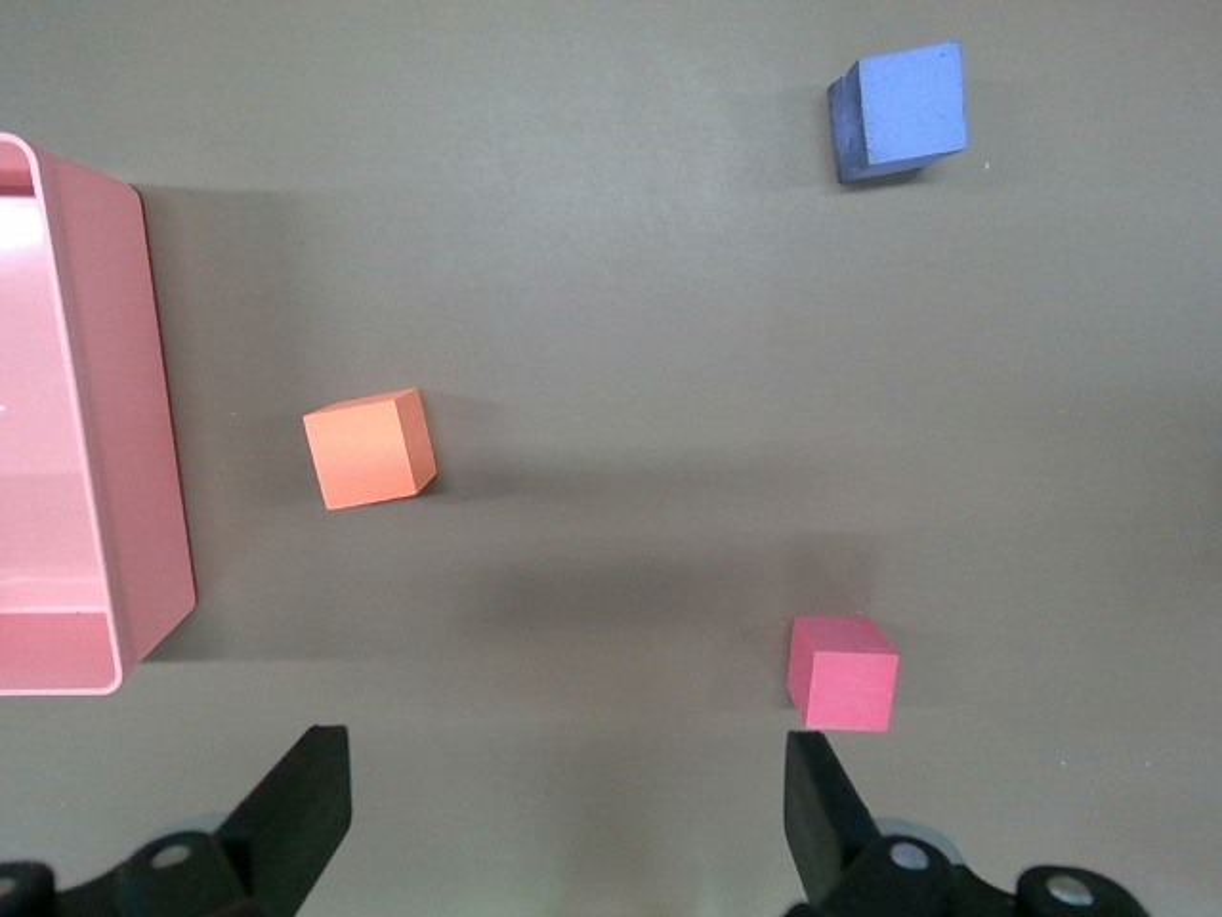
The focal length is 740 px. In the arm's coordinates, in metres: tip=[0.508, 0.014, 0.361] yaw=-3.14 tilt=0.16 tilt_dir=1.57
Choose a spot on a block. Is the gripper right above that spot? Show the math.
Block: pixel (898, 104)
Spot straight below the gripper: (602, 428)
Gap right in the image: about 0.175 m
Gap up in the image: about 0.197 m
Image right, in the arm's axes = (cos(yaw), sin(yaw)) = (cos(-3.14), sin(-3.14)) = (-1.000, -0.002)
Image up, in the arm's axes = (-sin(yaw), cos(yaw)) = (0.002, -1.000)
Move = gap right * image right + gap up * image up = 0.175 * (-1.000, -0.002) + 0.197 * (0.002, -1.000) = (-0.175, -0.197) m
Goal = tip + move = (0.508, 0.014) + (-0.175, -0.197) = (0.333, -0.183) m
Length of the move = sqrt((-0.175)^2 + (-0.197)^2) = 0.264 m
Lined up (within 0.02 m)? 0.264 >= 0.02, so no
